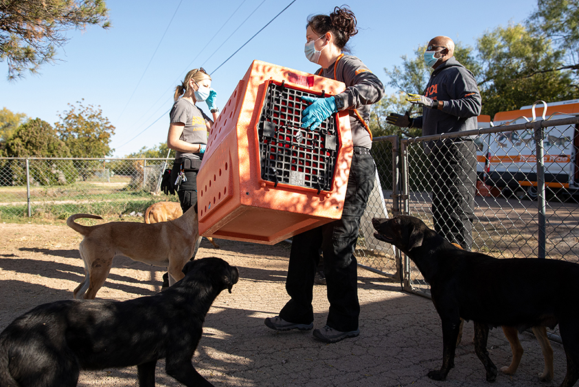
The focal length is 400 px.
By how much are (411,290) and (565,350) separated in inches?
82.3

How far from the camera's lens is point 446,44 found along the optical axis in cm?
390

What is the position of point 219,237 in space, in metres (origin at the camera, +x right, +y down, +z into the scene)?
(-0.52, 0.32, 2.99)

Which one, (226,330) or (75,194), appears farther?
(75,194)

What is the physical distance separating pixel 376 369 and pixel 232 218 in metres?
1.33

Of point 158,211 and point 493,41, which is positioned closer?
point 158,211

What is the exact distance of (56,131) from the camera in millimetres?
28157

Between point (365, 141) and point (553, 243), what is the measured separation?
5.00 m

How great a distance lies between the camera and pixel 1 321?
3.40 m

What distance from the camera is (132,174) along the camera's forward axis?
13098mm

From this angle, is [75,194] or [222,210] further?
[75,194]

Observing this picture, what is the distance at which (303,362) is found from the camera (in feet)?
8.68

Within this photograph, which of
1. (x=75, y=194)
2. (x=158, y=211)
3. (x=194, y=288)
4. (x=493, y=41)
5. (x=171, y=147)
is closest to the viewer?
(x=194, y=288)

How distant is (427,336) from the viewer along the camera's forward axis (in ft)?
10.1

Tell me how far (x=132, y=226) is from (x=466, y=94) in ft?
11.4

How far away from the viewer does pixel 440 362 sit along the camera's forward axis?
269cm

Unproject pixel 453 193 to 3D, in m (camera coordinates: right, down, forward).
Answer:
(1.47, 0.00, 3.54)

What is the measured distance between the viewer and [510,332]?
2539 millimetres

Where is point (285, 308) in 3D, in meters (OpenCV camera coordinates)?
(-0.03, 0.90, 3.14)

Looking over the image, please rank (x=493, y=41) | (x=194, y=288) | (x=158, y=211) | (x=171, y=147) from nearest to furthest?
1. (x=194, y=288)
2. (x=171, y=147)
3. (x=158, y=211)
4. (x=493, y=41)

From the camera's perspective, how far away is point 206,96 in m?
4.65

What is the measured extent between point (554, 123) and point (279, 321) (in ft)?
8.05

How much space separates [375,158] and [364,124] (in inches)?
476
